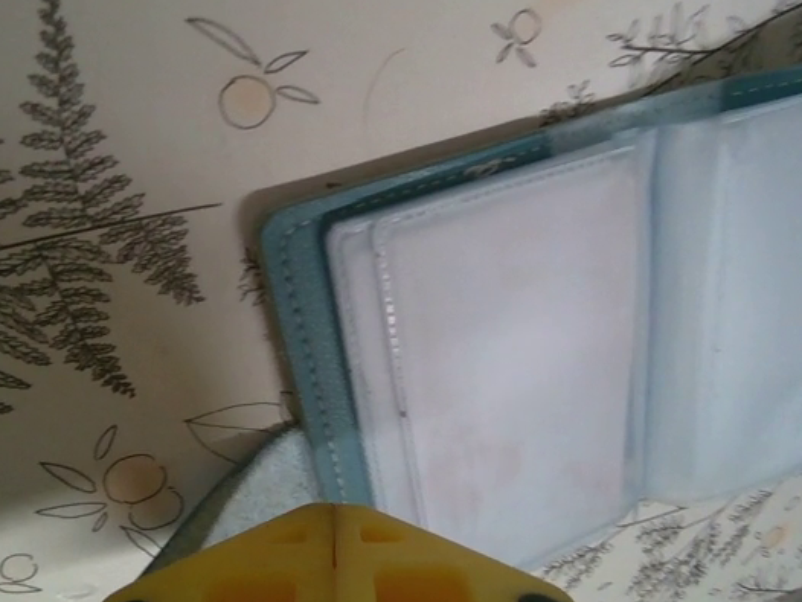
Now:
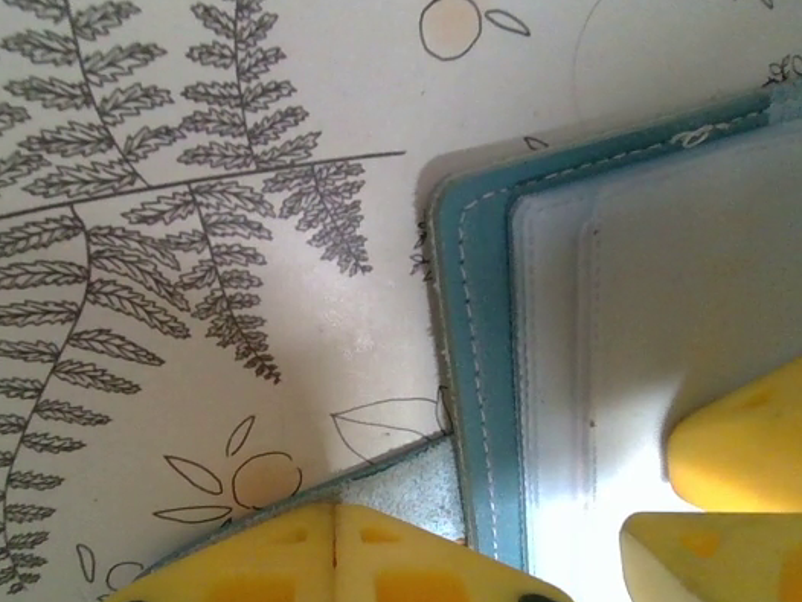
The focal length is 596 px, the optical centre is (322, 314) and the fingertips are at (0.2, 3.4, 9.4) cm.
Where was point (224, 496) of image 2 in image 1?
[98, 493]
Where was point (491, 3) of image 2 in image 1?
[281, 81]
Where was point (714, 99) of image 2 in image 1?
[496, 139]
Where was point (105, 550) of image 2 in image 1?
out of view
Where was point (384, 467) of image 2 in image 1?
[246, 459]
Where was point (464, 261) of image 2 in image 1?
[289, 277]
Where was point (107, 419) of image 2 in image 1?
out of view
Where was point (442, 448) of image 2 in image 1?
[294, 435]
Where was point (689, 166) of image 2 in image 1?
[480, 194]
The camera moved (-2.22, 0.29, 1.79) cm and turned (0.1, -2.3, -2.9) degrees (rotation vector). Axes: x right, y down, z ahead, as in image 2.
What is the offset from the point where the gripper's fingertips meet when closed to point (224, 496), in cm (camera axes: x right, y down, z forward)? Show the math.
In image 1: (98, 493)
Lens distortion: small
Corrected for the turn = (98, 493) rotated by (-0.1, 2.3, 2.9) degrees = (116, 481)
Parallax in x = 116 − 224 = -108 px
Pixels from centre = 116 − 322 = -206 px
Depth = (focal length × move right − pixels from centre × move ahead) ÷ parallax = (596 × (-2.22) − (-206) × 1.79) ÷ (-108) = (-1323.12 − (-368.74)) ÷ (-108) = -954.38 ÷ (-108) = 8.8 cm
Right of the camera = (x − centre x) × depth ÷ focal length = (224 − 322) × 8.8 ÷ 596 = -1.4 cm
Down from the camera = (y − centre y) × depth ÷ focal length = (496 − 314) × 8.8 ÷ 596 = 2.7 cm
From the fingertips = (right, down, depth) − fingertips = (-1.4, 2.7, 8.8) − (0.2, 3.4, 9.4) = (-1.6, -0.7, -0.6) cm
Would the fingertips close on that exact spot? yes
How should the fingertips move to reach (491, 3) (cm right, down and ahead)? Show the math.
In image 1: (281, 81)
Lens distortion: small
Corrected for the turn = (281, 81) rotated by (-0.1, 2.3, 2.9) degrees = (317, 81)
Parallax in x = 317 − 491 = -174 px
Pixels from centre = 317 − 322 = -5 px
Depth = (focal length × move right − pixels from centre × move ahead) ÷ parallax = (596 × (-2.22) − (-5) × 1.79) ÷ (-174) = (-1323.12 − (-8.95)) ÷ (-174) = -1314.17 ÷ (-174) = 7.6 cm
Right of the camera = (x − centre x) × depth ÷ focal length = (491 − 322) × 7.6 ÷ 596 = 2.2 cm
Down from the camera = (y − centre y) × depth ÷ focal length = (3 − 314) × 7.6 ÷ 596 = -4.0 cm
From the fingertips = (right, down, depth) − fingertips = (2.2, -4.0, 7.6) − (0.2, 3.4, 9.4) = (2.0, -7.4, -1.8) cm
Would the fingertips close on that exact spot? no
